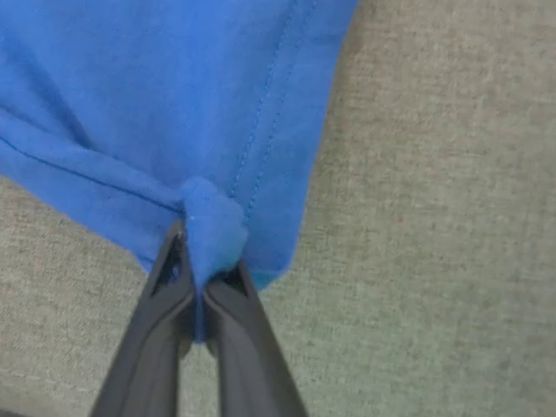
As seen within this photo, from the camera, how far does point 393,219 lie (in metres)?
0.134

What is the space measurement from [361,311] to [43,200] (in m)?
0.102

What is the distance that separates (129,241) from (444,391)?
0.102 m

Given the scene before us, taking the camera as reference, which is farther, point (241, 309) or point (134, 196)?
point (134, 196)

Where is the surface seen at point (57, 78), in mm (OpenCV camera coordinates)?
(-68, -40, 118)

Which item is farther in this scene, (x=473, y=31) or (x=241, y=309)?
(x=473, y=31)

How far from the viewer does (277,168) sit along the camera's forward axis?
0.387 ft

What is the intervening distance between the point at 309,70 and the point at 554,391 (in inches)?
4.53

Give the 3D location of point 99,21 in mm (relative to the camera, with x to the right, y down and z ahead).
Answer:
(-56, -60, 122)

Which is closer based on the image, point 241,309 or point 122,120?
point 241,309

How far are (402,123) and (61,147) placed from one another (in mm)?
104

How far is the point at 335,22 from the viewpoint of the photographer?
12.3 centimetres

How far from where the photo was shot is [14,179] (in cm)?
11.9

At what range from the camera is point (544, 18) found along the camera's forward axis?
0.137 m

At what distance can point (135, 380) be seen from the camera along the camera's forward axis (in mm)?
61

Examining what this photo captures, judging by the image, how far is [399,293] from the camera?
0.134 metres

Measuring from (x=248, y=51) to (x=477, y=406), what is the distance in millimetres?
122

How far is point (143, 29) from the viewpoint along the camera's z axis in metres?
0.124

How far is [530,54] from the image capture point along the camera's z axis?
0.446ft

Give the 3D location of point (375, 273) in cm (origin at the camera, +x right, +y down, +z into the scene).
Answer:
(2.8, 1.9, 13.4)

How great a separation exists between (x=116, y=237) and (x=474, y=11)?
13.0cm
